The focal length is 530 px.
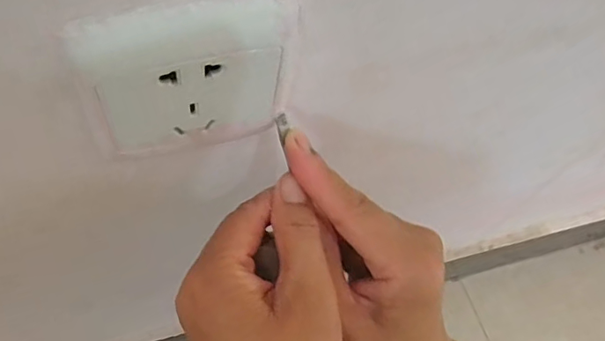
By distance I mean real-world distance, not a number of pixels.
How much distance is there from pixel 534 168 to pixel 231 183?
0.258 m

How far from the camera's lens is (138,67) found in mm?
186

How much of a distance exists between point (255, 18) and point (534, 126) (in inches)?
9.65

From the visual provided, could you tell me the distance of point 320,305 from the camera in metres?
0.220

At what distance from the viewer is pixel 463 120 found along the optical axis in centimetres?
32.8

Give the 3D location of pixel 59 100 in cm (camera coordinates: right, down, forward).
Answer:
(-9.3, -2.7, 19.5)

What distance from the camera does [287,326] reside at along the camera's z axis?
0.704ft

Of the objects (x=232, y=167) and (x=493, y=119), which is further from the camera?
(x=493, y=119)

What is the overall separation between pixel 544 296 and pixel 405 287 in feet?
1.905

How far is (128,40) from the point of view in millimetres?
178

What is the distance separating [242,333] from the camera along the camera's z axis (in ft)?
0.699

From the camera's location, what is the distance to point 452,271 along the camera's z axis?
0.726 m

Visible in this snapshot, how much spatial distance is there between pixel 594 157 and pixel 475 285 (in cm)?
29.2

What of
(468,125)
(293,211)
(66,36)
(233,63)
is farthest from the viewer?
(468,125)

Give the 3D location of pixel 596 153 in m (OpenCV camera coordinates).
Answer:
(0.235, -0.011, 0.476)

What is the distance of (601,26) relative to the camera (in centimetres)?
28.7

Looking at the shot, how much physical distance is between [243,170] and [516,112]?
0.556ft

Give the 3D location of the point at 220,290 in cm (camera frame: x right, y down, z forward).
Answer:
(-3.5, 5.0, 21.7)

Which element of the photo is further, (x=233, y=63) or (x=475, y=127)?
(x=475, y=127)

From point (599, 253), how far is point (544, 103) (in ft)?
1.711

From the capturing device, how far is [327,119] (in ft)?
0.899

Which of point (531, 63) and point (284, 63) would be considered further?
point (531, 63)

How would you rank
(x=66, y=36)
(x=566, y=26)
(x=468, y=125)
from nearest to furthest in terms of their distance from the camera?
(x=66, y=36) → (x=566, y=26) → (x=468, y=125)
